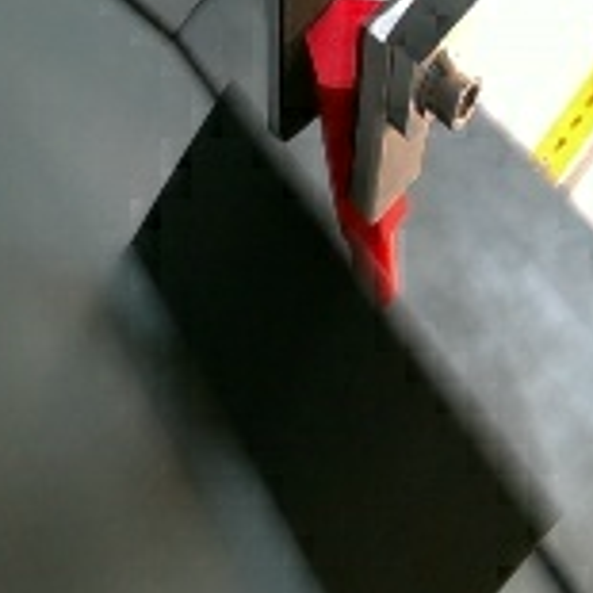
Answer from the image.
Operator: More than 200 mm between the camera and the spot at pixel x=246, y=545? True or false?
Robot: false
Operator: Determine the distance from the spot at pixel x=273, y=265 to the spot at pixel x=120, y=541. Reply in plain English.
Robot: Straight-line distance, the spot at pixel x=273, y=265 to the spot at pixel x=120, y=541: 70 mm.
Operator: Verify: the spot at pixel x=495, y=526 has smaller depth from the camera than the spot at pixel x=120, y=541. True or false?
Robot: false
Operator: So how far away from us is the spot at pixel x=273, y=265 in this picture? Reply in plain English.
Robot: The estimated depth of the spot at pixel x=273, y=265 from the camera is 156 mm.
